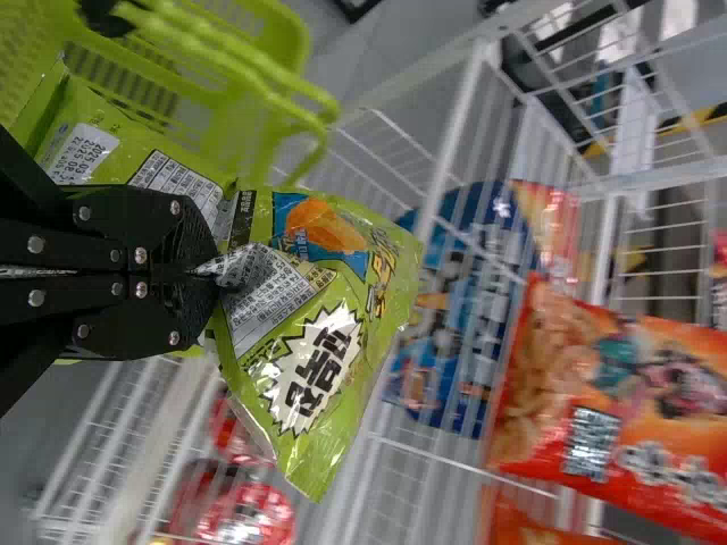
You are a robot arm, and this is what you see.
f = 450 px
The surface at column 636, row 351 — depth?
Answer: 35.0 centimeters.
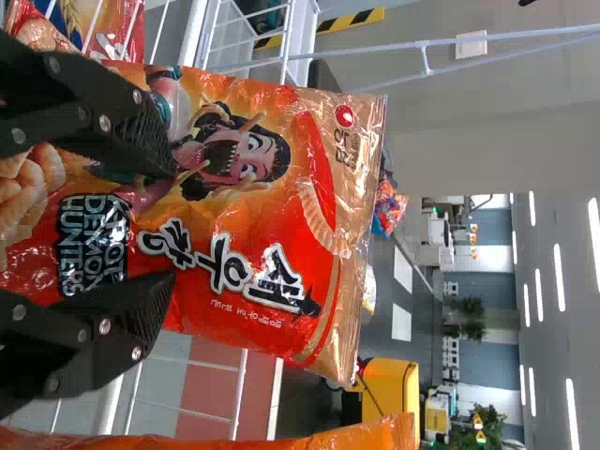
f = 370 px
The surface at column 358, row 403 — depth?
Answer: 298.1 centimeters.
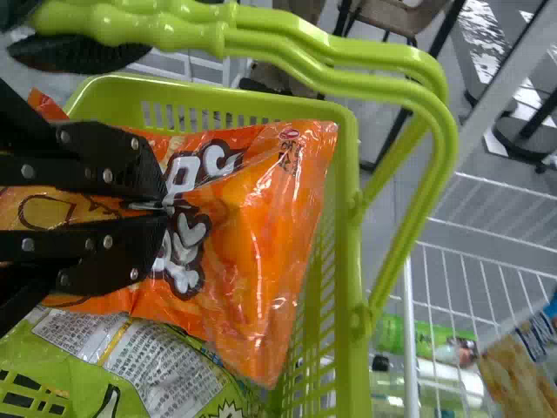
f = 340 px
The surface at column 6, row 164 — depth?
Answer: 10.0 centimeters.
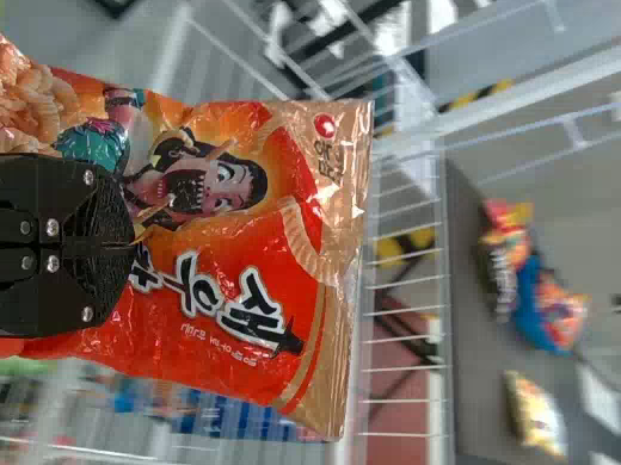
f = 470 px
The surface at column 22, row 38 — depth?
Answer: 118.5 centimeters.
